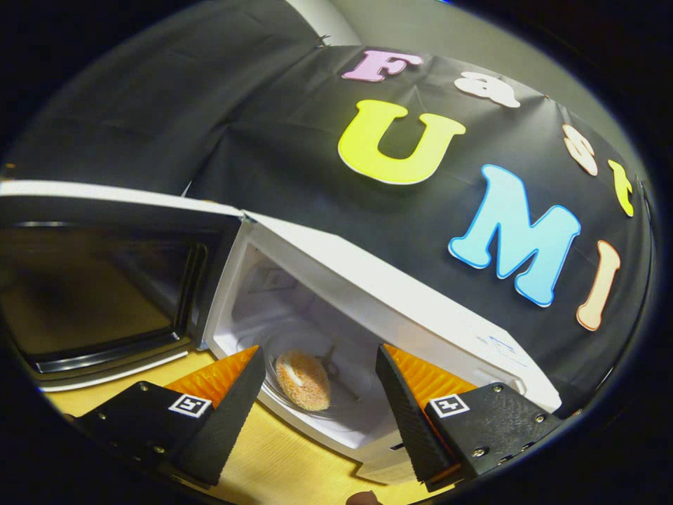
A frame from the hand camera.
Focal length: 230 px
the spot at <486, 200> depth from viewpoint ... 45.4 cm
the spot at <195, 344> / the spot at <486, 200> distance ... 68.0 cm
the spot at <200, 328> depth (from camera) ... 24.7 cm
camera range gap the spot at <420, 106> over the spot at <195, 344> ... 27.8 cm
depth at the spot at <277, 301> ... 38.0 cm
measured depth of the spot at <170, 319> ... 19.8 cm
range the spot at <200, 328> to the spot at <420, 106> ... 83.0 cm
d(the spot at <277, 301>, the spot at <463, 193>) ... 51.3 cm
